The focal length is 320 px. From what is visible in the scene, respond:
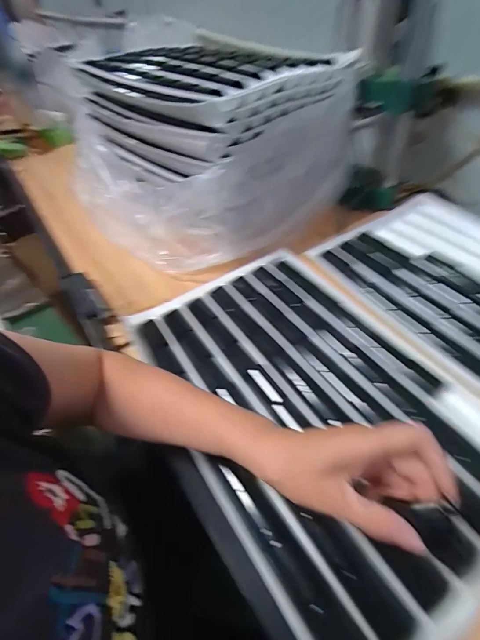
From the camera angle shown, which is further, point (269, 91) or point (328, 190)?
point (328, 190)

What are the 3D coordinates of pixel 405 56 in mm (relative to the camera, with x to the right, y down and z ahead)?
(298, -477, 571)

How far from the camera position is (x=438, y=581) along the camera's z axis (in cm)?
28.7

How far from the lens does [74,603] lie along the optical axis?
0.671 feet

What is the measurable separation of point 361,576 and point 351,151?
2.861 ft

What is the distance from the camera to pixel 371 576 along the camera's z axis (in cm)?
29.5

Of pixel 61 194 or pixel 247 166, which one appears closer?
pixel 247 166

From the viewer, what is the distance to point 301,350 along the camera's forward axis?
466 mm

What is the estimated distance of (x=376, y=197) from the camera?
717 millimetres

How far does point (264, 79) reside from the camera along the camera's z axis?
0.482 metres

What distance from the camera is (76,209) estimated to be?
0.804m

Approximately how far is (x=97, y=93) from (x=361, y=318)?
698mm

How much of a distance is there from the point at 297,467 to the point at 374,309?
1.137 feet

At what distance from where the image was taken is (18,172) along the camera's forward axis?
3.309ft

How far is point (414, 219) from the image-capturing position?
64.9cm

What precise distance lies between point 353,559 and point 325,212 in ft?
1.824

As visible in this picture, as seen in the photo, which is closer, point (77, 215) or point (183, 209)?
point (183, 209)

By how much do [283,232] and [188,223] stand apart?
0.181m

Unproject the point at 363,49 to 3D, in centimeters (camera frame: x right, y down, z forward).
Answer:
(21.9, -48.1, 56.2)

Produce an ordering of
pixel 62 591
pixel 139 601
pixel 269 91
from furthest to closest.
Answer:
pixel 269 91
pixel 139 601
pixel 62 591

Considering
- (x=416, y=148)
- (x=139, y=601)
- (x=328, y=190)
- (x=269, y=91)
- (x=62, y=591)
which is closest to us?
(x=62, y=591)

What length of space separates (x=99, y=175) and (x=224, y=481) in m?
0.699

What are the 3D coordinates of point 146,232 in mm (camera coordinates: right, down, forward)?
(-178, -167, 600)
